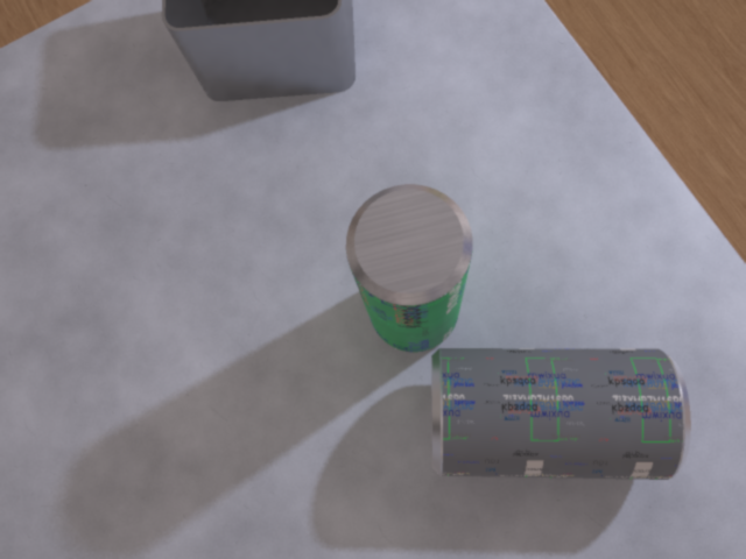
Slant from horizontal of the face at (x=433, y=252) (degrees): 0
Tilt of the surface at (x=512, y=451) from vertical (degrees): 51
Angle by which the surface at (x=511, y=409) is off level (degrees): 2
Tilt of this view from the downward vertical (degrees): 15
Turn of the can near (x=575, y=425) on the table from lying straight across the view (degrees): 1
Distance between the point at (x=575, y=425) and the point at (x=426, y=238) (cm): 12
